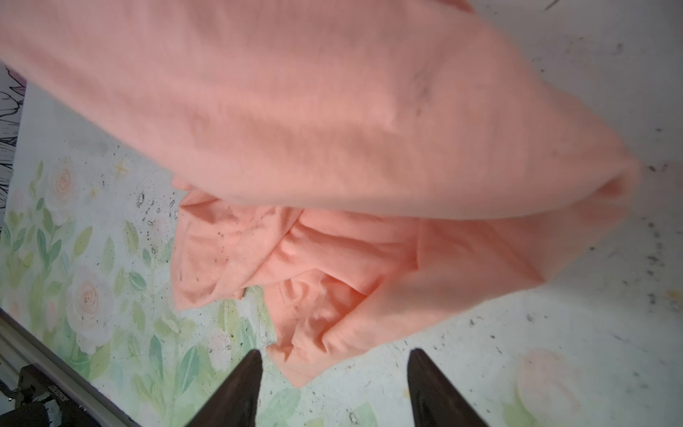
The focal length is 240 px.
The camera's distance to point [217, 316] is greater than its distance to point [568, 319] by 9.9 centimeters.
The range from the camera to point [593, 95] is 15.1 centimeters.
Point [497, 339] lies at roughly 16.3 centimeters from the camera.
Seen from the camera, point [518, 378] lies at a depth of 15.8 centimeters.
